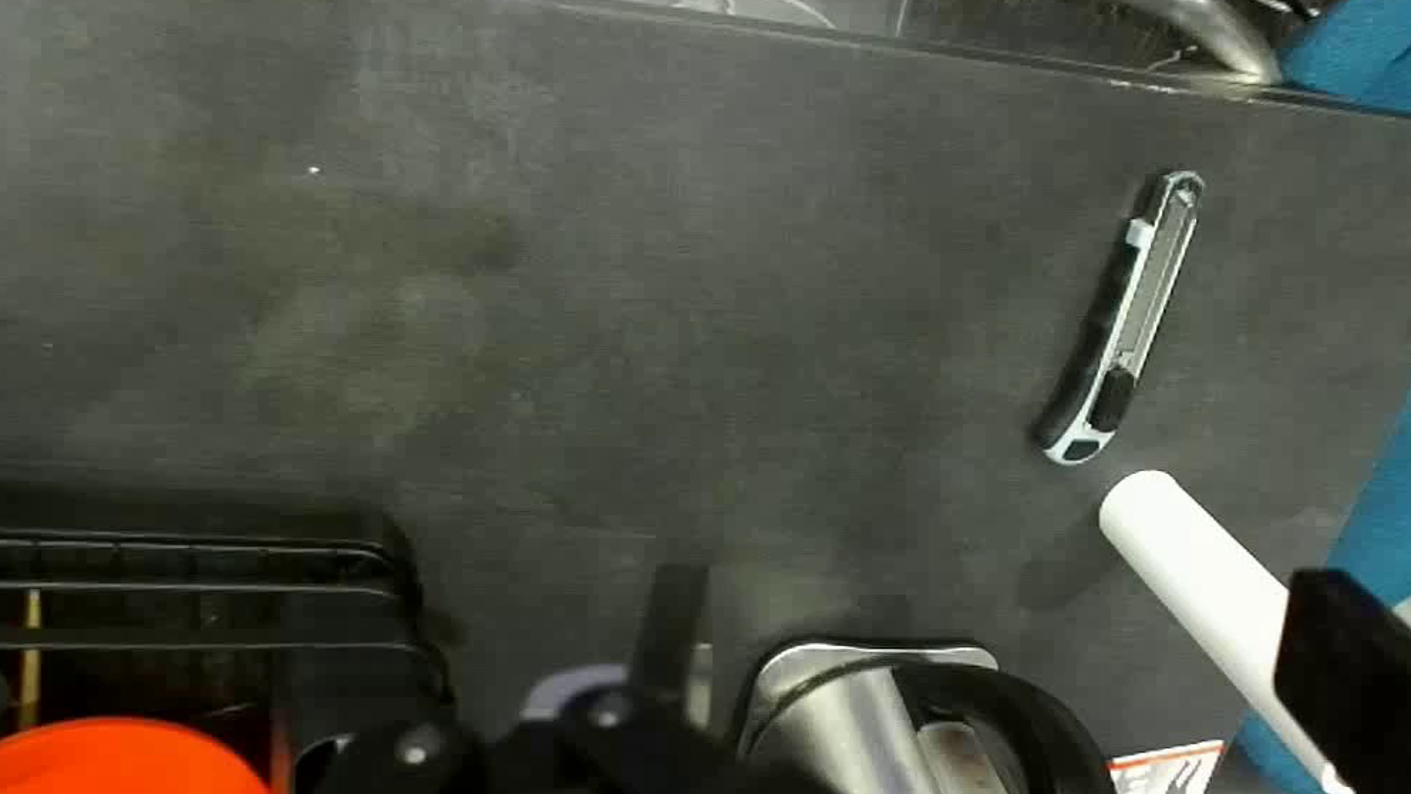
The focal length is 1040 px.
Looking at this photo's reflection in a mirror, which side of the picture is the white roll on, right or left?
left
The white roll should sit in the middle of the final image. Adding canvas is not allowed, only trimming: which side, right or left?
left
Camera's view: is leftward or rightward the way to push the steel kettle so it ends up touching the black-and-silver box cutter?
rightward
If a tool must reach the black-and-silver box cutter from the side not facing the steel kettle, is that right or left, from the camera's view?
right
